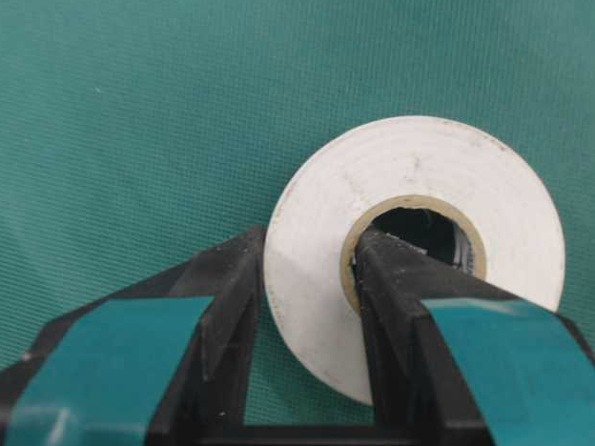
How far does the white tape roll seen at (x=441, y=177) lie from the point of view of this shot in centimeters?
15.2 cm
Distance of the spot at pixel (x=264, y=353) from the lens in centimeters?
18.0 cm
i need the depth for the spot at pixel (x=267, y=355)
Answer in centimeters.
18.0 cm
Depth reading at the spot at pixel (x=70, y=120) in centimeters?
18.3 cm
